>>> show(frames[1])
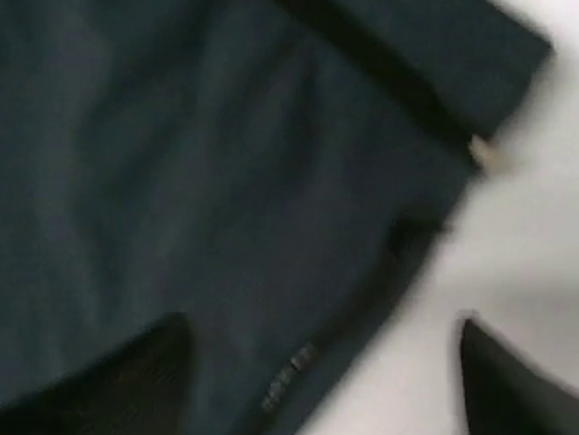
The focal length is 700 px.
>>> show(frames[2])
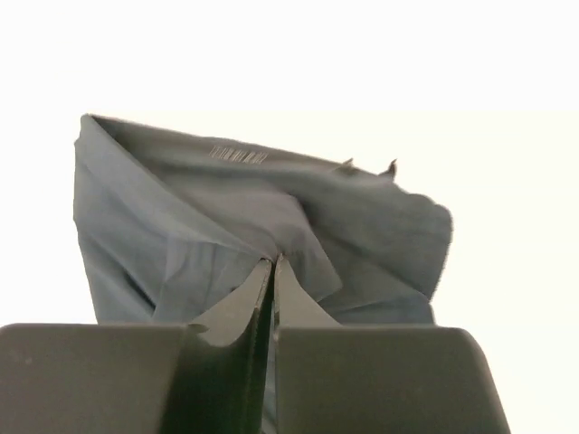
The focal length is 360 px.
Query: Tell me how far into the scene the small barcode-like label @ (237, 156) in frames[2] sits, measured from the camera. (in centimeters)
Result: around 24.6 cm
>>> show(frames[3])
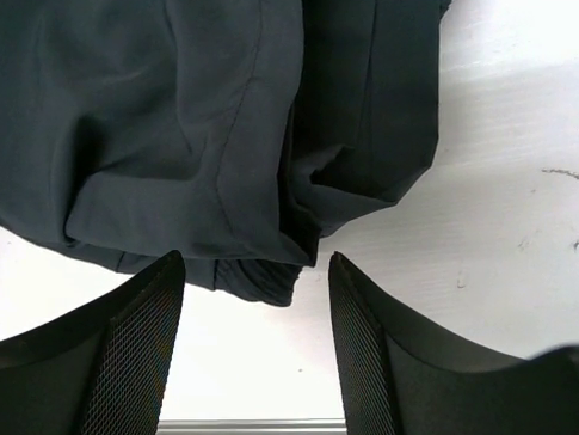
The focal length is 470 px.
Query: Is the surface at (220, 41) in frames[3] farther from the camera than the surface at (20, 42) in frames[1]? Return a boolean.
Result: false
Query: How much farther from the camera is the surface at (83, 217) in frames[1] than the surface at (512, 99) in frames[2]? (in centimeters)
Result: 6.6 cm
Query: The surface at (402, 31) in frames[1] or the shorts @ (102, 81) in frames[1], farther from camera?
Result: the shorts @ (102, 81) in frames[1]
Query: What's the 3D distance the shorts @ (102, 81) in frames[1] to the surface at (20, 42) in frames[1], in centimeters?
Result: around 3.8 cm
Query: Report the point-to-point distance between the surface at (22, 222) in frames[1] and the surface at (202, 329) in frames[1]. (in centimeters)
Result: around 9.2 cm
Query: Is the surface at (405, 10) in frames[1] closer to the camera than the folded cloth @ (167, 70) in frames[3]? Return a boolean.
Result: false
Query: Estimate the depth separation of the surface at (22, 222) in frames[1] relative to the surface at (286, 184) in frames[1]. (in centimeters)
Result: around 5.3 cm
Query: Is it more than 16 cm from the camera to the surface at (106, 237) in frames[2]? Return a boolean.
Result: true
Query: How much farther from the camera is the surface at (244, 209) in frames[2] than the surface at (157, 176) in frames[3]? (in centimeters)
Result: 3.9 cm
